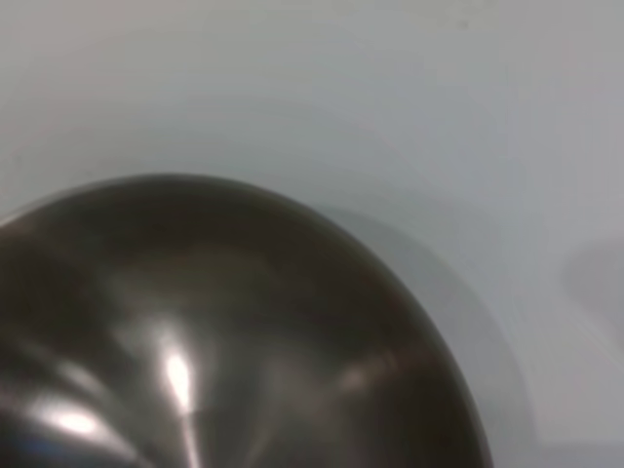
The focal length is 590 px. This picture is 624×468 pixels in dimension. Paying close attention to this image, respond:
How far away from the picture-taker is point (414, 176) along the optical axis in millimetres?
295

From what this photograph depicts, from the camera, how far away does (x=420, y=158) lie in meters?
0.30

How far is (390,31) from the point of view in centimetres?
32.6

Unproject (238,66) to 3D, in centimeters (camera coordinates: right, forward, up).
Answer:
(-4.5, 33.0, 9.4)

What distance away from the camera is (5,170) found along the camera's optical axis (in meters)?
0.32

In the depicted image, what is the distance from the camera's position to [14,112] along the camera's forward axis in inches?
12.92

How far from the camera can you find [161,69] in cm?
33.2

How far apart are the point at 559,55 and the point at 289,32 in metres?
0.14

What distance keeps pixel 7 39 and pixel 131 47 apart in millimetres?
75

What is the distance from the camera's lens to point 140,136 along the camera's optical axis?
0.32 m

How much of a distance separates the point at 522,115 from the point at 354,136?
0.278ft

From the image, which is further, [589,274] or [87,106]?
[87,106]

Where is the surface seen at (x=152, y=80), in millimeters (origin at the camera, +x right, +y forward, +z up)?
(-92, 330, 86)

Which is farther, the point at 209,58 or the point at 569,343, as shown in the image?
the point at 209,58

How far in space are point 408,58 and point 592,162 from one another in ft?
0.35

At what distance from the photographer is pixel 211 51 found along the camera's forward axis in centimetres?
33.5

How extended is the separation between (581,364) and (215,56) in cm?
24.4

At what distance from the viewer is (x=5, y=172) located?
316 mm

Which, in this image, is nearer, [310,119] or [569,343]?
[569,343]

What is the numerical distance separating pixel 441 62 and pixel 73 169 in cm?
20.3

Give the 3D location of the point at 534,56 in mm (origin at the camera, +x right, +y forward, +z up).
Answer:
(112, 310, 93)
